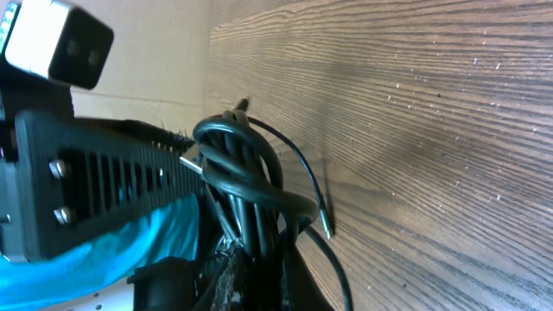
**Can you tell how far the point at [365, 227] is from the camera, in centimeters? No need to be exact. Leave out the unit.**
23

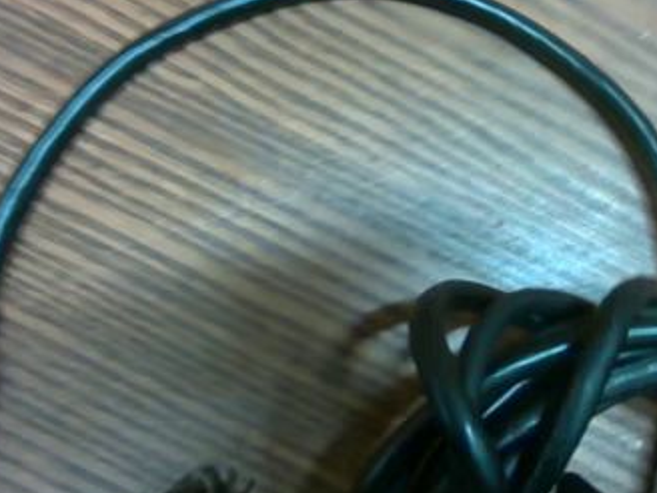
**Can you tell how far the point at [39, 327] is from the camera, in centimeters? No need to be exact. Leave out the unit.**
12

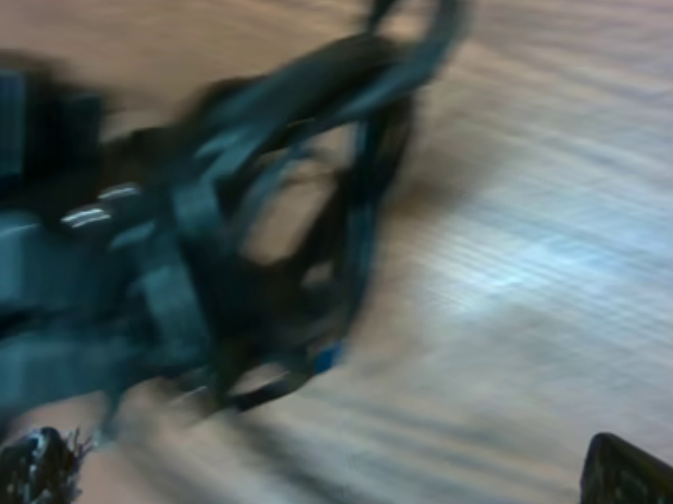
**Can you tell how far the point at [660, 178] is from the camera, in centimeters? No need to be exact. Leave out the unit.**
22

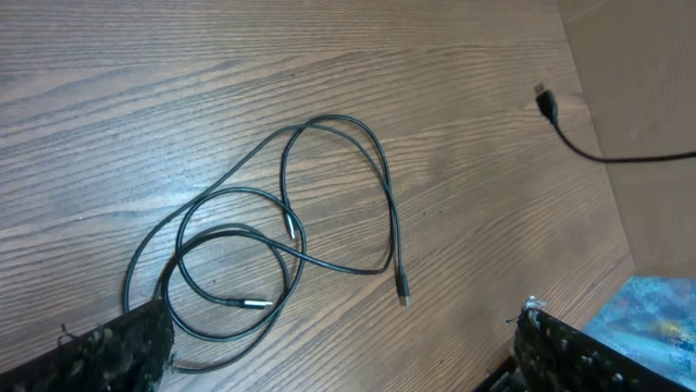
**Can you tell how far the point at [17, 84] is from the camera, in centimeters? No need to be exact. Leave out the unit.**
28

